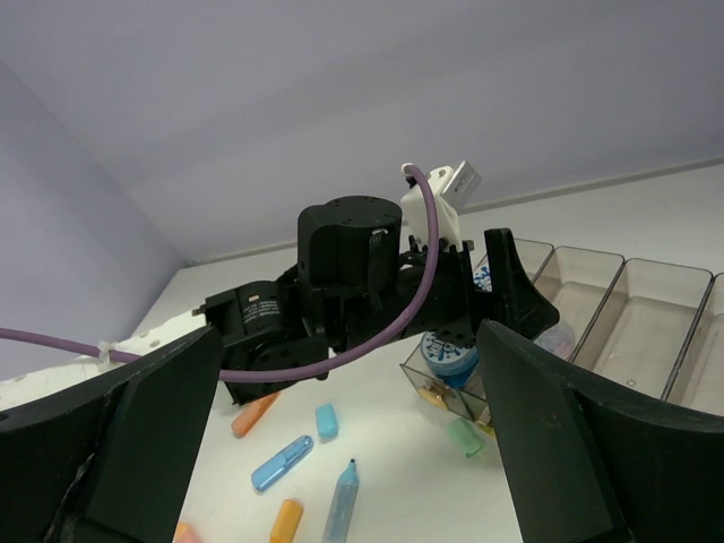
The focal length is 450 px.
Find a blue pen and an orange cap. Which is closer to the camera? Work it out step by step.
Blue pen: at (292, 453), depth ~ 53.9 cm
Orange cap: at (247, 415), depth ~ 61.7 cm
Compare the depths: 53.9 < 61.7
Closer: blue pen
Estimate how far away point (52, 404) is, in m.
0.083
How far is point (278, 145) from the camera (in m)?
0.809
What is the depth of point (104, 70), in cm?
77.9
